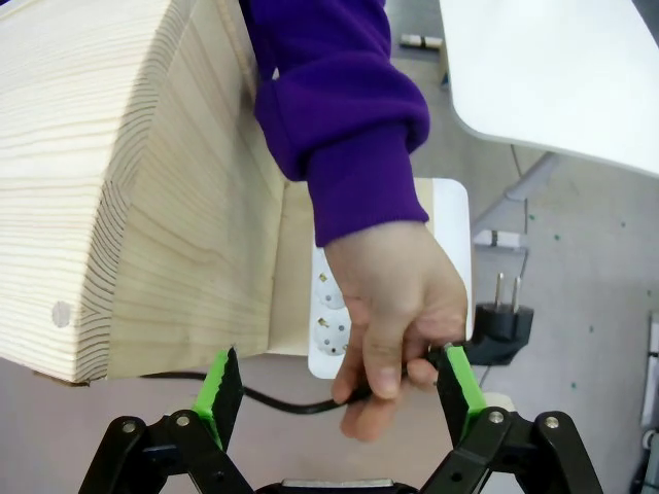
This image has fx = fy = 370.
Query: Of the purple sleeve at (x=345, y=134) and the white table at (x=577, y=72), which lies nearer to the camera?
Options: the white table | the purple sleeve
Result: the purple sleeve
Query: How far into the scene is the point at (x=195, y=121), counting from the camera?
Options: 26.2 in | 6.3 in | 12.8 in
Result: 6.3 in
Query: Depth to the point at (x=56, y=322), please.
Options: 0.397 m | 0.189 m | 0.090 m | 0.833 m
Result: 0.090 m
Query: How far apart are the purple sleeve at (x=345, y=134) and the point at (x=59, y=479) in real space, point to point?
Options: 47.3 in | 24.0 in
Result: 24.0 in
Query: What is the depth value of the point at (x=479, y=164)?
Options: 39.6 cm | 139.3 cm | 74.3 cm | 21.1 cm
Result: 139.3 cm
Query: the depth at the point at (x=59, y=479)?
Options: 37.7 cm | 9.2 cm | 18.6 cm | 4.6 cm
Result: 37.7 cm
